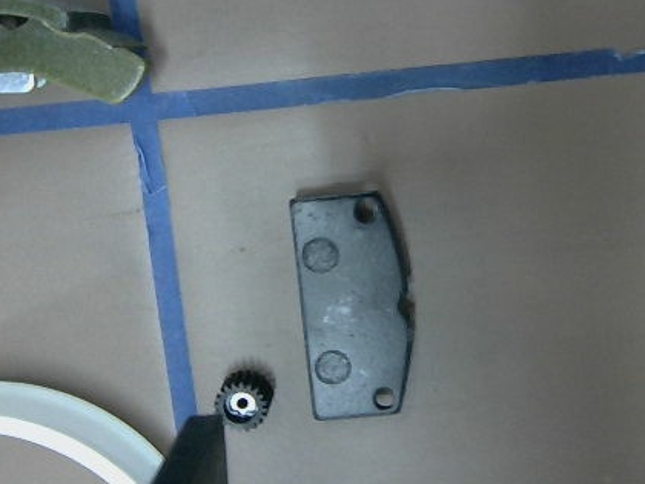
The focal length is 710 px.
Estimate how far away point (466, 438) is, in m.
0.289
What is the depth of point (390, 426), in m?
0.289
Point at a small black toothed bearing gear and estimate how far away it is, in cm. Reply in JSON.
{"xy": [243, 401], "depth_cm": 28.1}
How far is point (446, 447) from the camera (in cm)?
29.0
